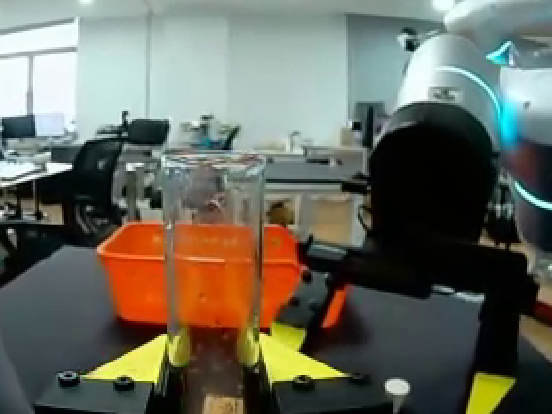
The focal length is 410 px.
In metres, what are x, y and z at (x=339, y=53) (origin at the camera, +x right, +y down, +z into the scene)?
(0.874, -1.985, 5.123)

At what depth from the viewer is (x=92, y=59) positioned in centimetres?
481.9

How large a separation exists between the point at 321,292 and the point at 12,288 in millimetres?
474

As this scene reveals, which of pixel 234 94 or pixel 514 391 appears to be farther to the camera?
pixel 234 94

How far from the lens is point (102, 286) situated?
21.22 inches

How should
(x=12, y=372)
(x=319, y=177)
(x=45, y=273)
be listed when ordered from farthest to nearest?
1. (x=319, y=177)
2. (x=45, y=273)
3. (x=12, y=372)

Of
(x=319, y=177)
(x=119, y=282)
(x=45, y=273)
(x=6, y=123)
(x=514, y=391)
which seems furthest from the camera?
(x=6, y=123)

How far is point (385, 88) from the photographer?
5263 millimetres

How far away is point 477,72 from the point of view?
1.048 feet

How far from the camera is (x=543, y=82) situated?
0.291 meters

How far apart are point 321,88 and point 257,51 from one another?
0.950 metres

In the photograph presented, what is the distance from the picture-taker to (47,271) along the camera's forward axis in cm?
56.8

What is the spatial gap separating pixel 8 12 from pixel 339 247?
5638 mm

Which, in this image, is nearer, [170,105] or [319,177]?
[319,177]

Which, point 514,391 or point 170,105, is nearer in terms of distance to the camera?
point 514,391

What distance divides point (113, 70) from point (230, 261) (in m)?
5.523

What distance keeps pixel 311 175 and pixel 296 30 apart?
3.738 meters

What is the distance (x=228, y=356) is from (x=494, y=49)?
686 mm

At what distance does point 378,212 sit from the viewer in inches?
9.38

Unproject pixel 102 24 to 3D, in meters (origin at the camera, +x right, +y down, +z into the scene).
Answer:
(-2.248, -2.437, 4.741)

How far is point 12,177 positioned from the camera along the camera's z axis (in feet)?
5.457

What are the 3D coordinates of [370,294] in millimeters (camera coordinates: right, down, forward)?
(140, 127, 586)

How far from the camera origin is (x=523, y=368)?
0.372m
